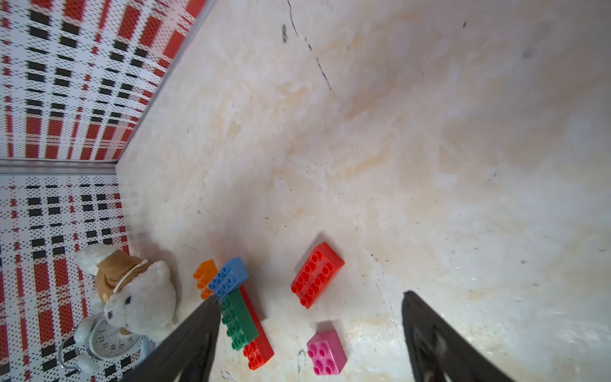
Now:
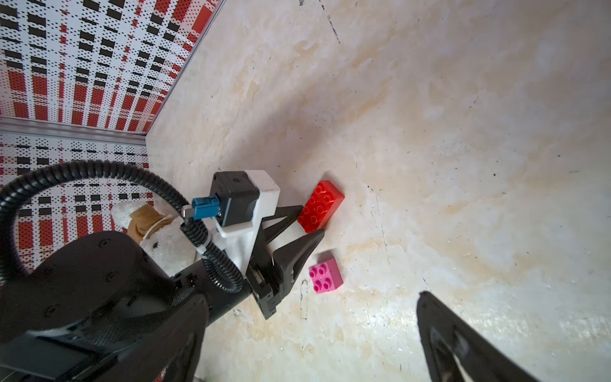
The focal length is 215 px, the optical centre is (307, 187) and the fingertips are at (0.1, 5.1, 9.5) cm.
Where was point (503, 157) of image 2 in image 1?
[532, 244]
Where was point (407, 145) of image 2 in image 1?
[416, 214]
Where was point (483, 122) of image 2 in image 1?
[506, 199]
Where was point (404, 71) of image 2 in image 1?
[408, 129]
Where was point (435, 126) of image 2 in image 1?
[448, 197]
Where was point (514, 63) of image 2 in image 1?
[541, 137]
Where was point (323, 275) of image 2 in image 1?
[324, 356]
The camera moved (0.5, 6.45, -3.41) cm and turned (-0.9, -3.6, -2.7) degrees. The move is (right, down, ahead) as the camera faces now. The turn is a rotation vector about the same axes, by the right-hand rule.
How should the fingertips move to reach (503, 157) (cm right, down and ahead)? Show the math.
Match in image 1: (532, 244)
Lens distortion: small
Corrected for the turn = (532, 244) rotated by (0.9, 3.6, 2.7) degrees = (558, 256)
Disparity in y = 256 - 157 = 99 px
Pixels from centre = 256 - 187 = 69 px
Depth = (focal length * move down - pixels from centre * move ahead) / disparity = (215 * 6.45 - 69 * (-3.41)) / 99 = (1386.75 - (-235.29)) / 99 = 1622.04 / 99 = 16.4 cm
Right of the camera ~ 15.1 cm
Down from the camera ~ -2.2 cm
Offset = (right, down, depth) - fingertips = (15.1, -2.2, 16.4) - (0.1, 5.1, 9.5) = (15.0, -7.3, 6.9) cm
Between the fingers? no
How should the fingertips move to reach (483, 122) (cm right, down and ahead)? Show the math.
Match in image 1: (506, 199)
Lens distortion: small
Corrected for the turn = (506, 199) rotated by (0.9, 3.6, 2.7) degrees = (532, 207)
Disparity in y = 207 - 122 = 85 px
Pixels from centre = 207 - 187 = 20 px
Depth = (focal length * move down - pixels from centre * move ahead) / disparity = (215 * 6.45 - 20 * (-3.41)) / 85 = (1386.75 - (-68.2)) / 85 = 1454.95 / 85 = 17.1 cm
Right of the camera ~ 14.1 cm
Down from the camera ~ -4.9 cm
Offset = (right, down, depth) - fingertips = (14.1, -4.9, 17.1) - (0.1, 5.1, 9.5) = (14.0, -10.0, 7.6) cm
Between the fingers? no
